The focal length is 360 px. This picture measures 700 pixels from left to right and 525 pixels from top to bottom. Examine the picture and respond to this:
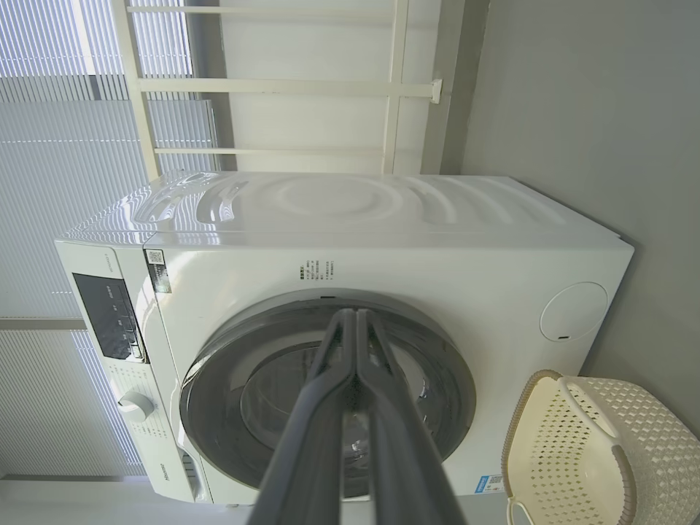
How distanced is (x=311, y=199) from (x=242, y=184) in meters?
0.152

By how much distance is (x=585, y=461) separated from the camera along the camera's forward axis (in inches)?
23.46

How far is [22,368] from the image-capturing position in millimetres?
1544

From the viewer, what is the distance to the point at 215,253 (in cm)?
44.6

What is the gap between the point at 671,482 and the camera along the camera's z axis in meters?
0.362

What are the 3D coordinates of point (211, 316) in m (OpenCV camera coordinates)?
(-0.193, 0.075, 0.493)

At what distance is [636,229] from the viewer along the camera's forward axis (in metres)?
0.497

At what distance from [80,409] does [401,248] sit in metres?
1.973

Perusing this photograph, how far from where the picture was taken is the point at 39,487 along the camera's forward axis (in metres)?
1.899

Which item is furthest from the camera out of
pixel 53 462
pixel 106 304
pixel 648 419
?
pixel 53 462

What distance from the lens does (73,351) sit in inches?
59.58

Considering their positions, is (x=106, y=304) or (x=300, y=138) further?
(x=300, y=138)

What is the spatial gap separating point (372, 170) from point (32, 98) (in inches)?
43.85

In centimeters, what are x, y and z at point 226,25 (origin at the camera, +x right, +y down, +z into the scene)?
(-35.3, -67.7, 99.5)

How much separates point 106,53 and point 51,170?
44.8 cm

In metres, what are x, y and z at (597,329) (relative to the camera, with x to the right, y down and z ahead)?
(0.374, 0.102, 0.541)

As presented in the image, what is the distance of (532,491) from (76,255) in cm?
78.1

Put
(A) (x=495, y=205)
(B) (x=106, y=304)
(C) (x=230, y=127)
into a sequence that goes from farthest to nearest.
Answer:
1. (C) (x=230, y=127)
2. (A) (x=495, y=205)
3. (B) (x=106, y=304)

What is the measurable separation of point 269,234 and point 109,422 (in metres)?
1.845

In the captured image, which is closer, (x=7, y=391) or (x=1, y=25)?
(x=1, y=25)

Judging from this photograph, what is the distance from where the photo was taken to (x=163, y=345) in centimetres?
52.0

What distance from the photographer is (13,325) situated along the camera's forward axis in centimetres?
143.9

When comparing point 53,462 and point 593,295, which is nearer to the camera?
point 593,295
